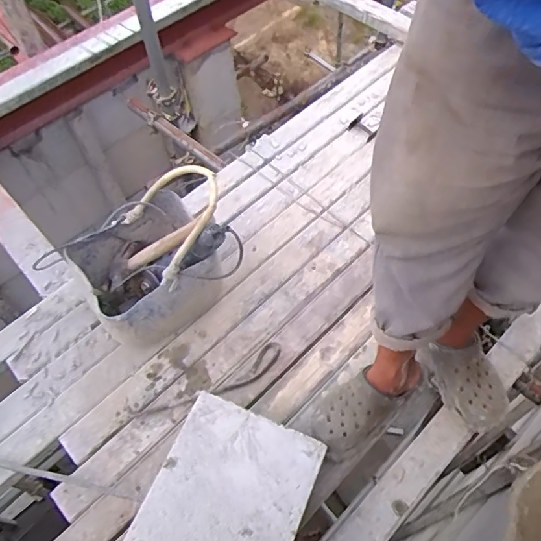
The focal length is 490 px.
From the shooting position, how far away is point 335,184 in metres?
1.42

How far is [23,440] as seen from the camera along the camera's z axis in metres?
1.08

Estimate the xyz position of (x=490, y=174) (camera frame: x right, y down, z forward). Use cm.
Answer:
(25.2, -11.0, 56.6)

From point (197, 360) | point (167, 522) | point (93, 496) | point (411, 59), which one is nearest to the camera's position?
point (411, 59)

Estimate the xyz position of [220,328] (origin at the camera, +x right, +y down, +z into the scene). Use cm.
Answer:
(-12.1, 14.0, 119.3)

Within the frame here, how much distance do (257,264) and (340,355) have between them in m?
0.32

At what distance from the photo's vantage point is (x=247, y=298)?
1.23 metres

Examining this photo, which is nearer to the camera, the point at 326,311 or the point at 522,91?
the point at 522,91

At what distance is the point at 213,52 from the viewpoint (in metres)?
2.46

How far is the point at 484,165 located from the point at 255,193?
3.006ft

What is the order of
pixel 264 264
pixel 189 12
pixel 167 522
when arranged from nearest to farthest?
pixel 167 522 → pixel 264 264 → pixel 189 12

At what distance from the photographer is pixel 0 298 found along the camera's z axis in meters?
2.59

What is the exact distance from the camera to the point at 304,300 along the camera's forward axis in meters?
1.22

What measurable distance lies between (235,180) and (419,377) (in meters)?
0.77

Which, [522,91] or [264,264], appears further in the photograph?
[264,264]

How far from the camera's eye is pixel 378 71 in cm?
170.3

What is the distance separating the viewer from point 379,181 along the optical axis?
66.6 centimetres

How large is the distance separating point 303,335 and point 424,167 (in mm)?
648

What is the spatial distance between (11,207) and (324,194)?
0.97 m

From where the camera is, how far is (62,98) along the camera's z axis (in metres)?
2.06

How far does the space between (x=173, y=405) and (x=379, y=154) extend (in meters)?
0.72

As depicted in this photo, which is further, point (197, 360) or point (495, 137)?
point (197, 360)

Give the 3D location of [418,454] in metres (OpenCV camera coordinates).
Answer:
(0.300, 0.374, 1.004)
